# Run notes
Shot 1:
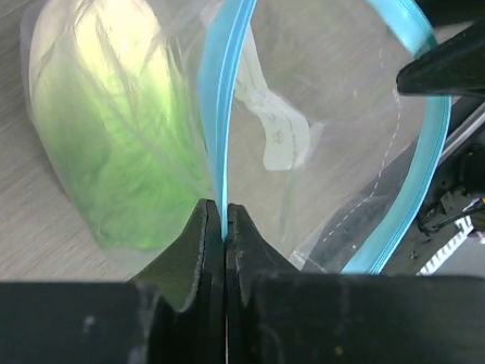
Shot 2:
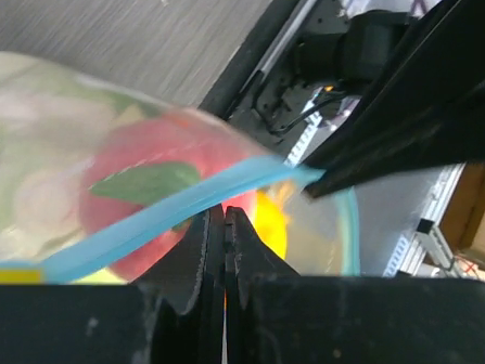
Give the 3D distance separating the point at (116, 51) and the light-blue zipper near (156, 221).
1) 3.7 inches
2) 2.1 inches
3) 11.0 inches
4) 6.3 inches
3
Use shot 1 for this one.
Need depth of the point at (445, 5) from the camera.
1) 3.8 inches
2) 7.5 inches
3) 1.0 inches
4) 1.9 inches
2
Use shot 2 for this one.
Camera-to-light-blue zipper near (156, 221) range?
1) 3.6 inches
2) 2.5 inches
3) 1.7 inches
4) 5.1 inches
4
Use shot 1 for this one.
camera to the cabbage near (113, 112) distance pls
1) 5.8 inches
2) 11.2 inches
2
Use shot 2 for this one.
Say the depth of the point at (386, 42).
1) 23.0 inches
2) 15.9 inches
2
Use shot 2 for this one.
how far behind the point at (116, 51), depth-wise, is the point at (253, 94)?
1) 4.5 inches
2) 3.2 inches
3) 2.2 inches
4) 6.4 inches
1
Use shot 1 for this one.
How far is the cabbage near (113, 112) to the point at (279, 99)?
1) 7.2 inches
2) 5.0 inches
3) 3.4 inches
1
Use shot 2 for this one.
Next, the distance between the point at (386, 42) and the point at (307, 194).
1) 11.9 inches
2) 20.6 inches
1
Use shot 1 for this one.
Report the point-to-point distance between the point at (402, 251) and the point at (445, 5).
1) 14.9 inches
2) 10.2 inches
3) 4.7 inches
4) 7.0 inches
1
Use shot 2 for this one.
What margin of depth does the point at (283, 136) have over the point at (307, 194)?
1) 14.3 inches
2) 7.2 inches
1
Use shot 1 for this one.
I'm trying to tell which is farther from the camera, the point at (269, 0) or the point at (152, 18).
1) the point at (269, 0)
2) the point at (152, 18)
1
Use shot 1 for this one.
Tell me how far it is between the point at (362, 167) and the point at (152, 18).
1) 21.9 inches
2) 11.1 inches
2
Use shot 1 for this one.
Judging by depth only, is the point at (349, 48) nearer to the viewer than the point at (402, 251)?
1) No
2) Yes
2
